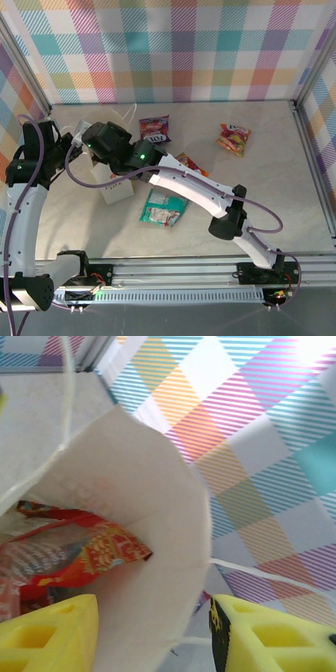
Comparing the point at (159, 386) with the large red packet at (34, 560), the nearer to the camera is the large red packet at (34, 560).
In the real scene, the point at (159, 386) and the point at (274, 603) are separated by 53 centimeters, point to point.
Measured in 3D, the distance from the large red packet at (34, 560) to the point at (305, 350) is 48 centimeters.
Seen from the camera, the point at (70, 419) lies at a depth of 52 centimeters.
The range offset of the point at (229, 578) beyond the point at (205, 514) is 41 centimeters.
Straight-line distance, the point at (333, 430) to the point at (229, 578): 38 centimeters.
